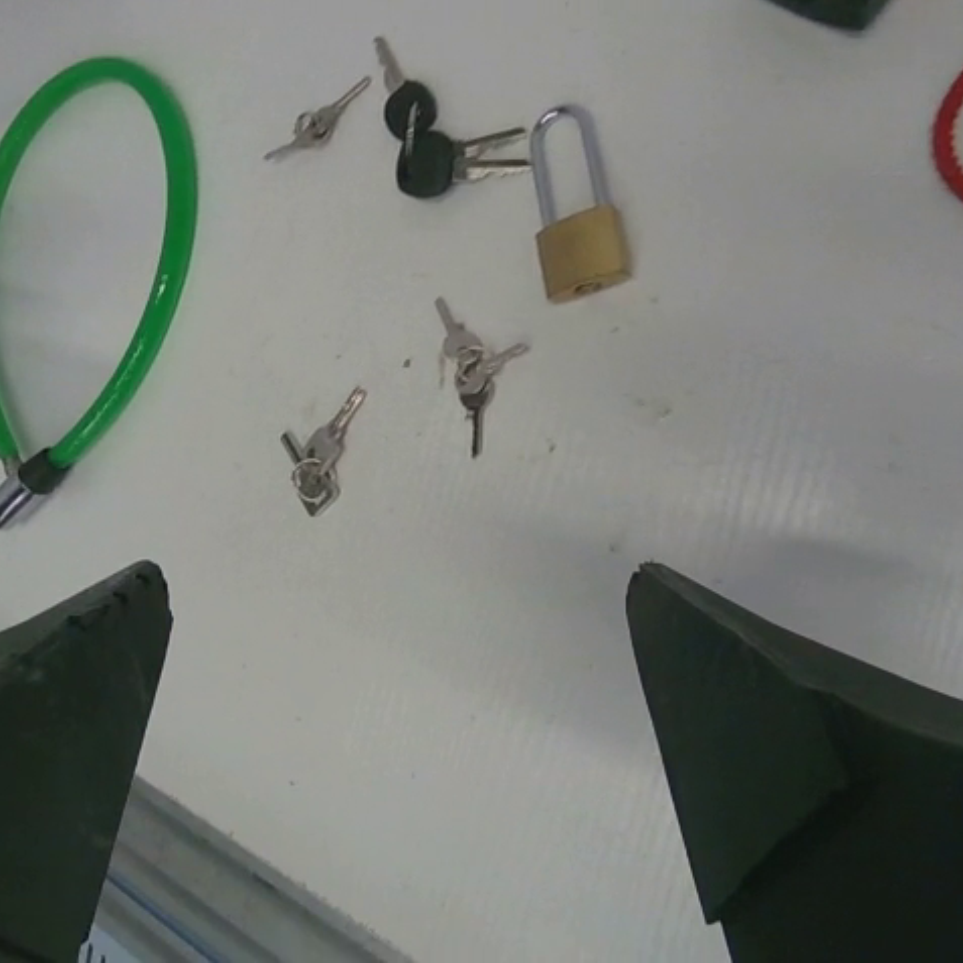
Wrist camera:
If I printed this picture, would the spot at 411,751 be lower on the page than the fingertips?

Yes.

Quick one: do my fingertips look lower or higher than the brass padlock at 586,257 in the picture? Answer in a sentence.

The fingertips are lower in the picture.

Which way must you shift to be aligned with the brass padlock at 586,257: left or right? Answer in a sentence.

With the gripper as reference, the brass padlock at 586,257 sits to the right.

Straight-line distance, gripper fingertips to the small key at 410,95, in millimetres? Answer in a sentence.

Right now, the small key at 410,95 is 247 mm from the gripper tips.

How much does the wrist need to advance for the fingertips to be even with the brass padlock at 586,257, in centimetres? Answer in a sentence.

Depth-wise, along the approach, the brass padlock at 586,257 lies in front of the fingers by 15.4 cm.

